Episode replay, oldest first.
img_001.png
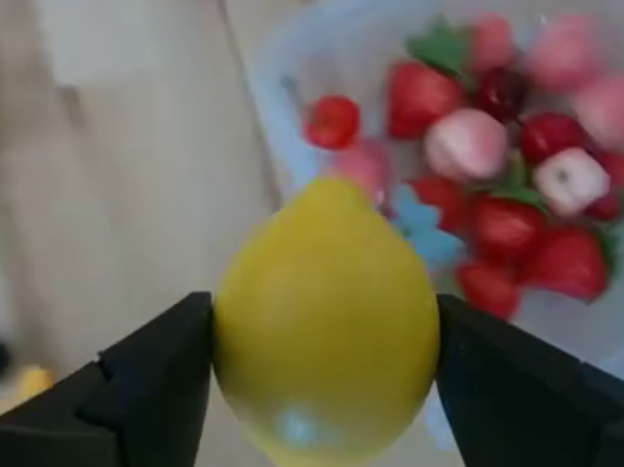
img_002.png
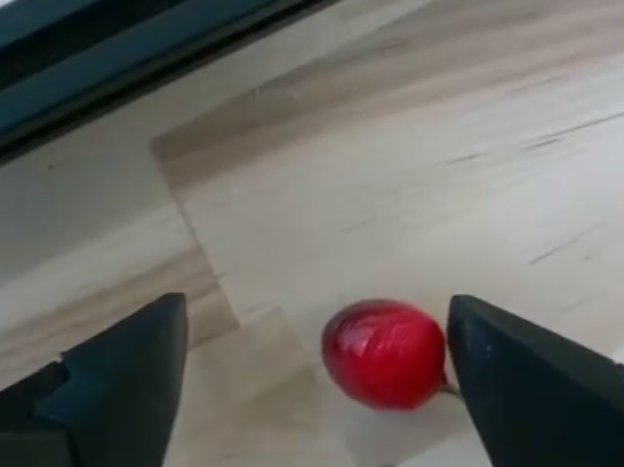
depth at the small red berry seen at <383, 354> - 101 millimetres.
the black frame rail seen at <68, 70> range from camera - 93 millimetres.
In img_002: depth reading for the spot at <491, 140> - 122 millimetres.
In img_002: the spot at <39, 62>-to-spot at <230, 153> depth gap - 22 millimetres.
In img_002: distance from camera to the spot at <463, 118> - 121 millimetres.
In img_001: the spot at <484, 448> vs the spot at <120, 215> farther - The spot at <120, 215>.
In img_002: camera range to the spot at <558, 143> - 124 millimetres.
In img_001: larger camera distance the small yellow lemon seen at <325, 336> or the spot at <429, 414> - The spot at <429, 414>.
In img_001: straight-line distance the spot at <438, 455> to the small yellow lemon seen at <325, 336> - 187 millimetres.
